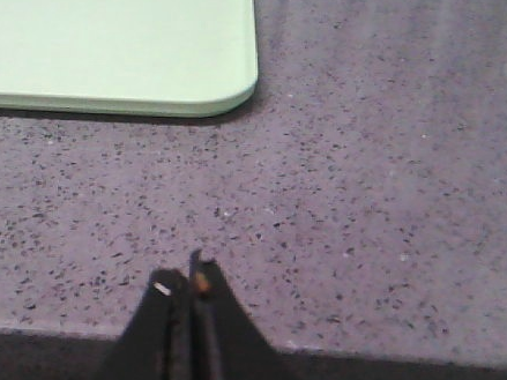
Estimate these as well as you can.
Operator: What is the two-direction offset between the gripper axis and the plate at (31, 23)? Tell me briefly.
Robot: 103 mm left and 19 mm up, then it's aligned.
Operator: How far in the gripper's pointing direction does the plate at (31, 23) lie beyond the fingertips? Tell me briefly.
Robot: Something like 292 mm.
